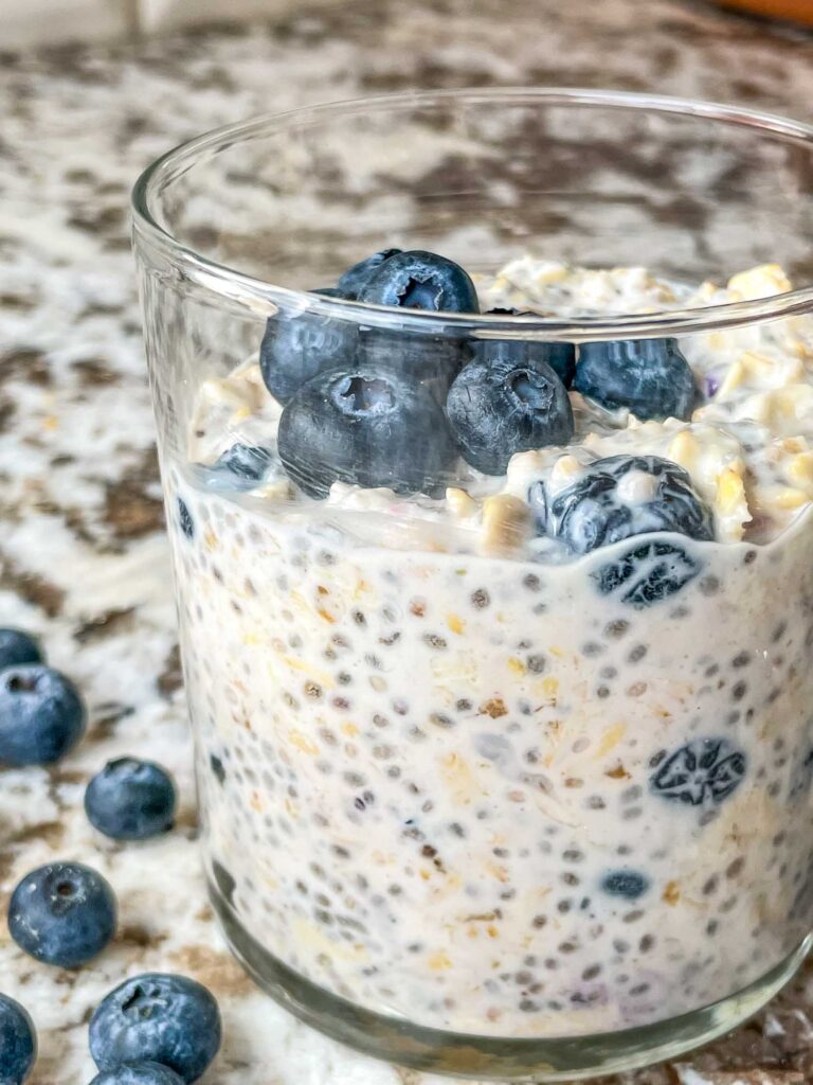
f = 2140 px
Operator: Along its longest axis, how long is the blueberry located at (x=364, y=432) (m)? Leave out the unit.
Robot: 0.019
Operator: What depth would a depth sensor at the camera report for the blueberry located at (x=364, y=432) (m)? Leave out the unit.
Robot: 0.233
